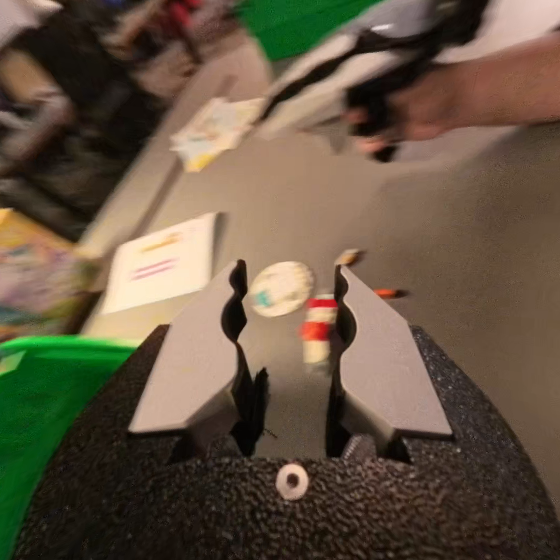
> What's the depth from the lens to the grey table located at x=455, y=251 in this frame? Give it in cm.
Approximately 22.9 cm.
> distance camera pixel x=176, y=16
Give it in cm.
Approximately 291.4 cm.
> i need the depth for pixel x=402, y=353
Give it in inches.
Approximately 3.1 in.
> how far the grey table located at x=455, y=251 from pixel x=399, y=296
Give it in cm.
Approximately 6.2 cm.
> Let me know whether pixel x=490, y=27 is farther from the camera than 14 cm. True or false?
True.
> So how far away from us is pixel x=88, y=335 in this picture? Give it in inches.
Approximately 15.6 in.
